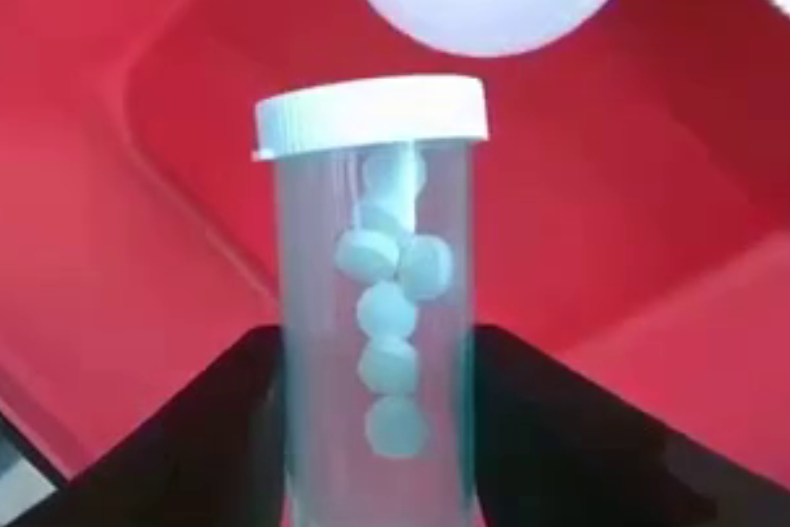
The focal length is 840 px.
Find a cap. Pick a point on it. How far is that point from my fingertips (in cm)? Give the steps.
Where the fingertips would meet: pixel (388, 357), depth ≈ 10.9 cm
Cap: pixel (379, 110), depth ≈ 9.0 cm
Ahead = object depth − fingertip depth = 9.0 − 10.9 = -1.9 cm
Right of the fingertips ≈ -0.3 cm
Down from the fingertips ≈ -3.0 cm
Total distance = √(ahead² + right² + down²) = √((-1.9)² + (-0.3)² + (-3.0)²) = 3.6 cm
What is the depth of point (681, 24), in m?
0.146
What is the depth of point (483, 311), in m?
0.184
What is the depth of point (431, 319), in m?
0.093
